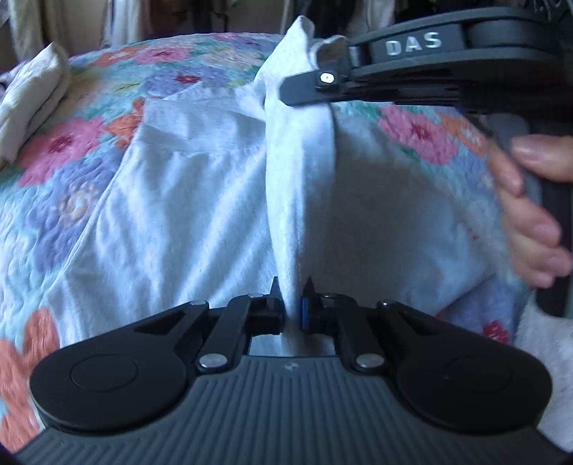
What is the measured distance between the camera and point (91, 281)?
0.163 m

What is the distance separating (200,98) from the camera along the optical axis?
1.149 feet

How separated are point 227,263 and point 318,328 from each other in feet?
0.417

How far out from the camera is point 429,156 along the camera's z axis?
0.368 metres

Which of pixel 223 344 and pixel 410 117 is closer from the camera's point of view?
pixel 223 344

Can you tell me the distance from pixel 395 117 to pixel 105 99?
1.698 ft

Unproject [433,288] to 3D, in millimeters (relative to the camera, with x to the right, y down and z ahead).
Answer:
(121, 57, 199)

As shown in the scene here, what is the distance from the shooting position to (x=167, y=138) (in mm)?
278

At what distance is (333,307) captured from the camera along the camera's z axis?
9.4 cm

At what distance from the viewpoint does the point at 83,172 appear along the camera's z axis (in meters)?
0.235

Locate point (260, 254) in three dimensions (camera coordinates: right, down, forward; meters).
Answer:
(-0.024, 0.026, 0.217)

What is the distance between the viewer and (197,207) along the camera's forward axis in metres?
0.230

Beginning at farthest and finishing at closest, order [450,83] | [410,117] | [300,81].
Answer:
[410,117]
[300,81]
[450,83]

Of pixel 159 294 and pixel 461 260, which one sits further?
pixel 461 260

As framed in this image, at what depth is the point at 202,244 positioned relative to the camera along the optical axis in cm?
21.1

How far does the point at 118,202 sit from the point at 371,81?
229mm

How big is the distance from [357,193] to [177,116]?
244 mm

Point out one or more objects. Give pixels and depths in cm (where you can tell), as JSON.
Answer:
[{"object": "folded white cloth", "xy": [32, 97]}, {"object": "white garment", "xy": [186, 215], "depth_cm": 22.3}, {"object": "floral quilt", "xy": [64, 150], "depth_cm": 25.6}]
